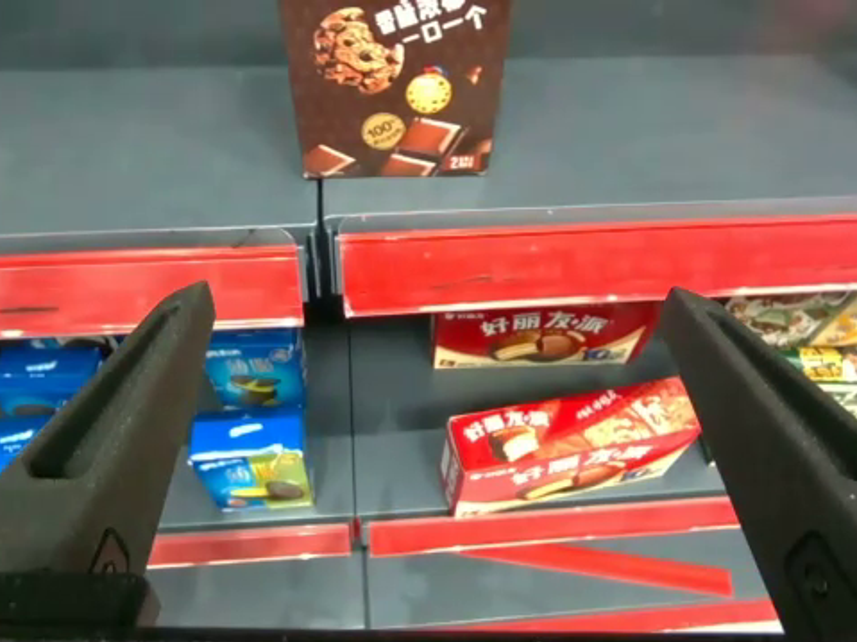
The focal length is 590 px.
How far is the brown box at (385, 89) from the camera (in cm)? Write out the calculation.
Actual size ≈ 9.6 cm
Endpoints: (292, 89), (500, 89)
Size in the image = 500 - 292 = 208 px
Depth = focal length * actual size / size in the image = 590 * 9.6 / 208 = 27.2 cm
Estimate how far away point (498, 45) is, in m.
0.256
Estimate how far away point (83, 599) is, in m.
0.061
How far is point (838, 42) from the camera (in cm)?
40.4
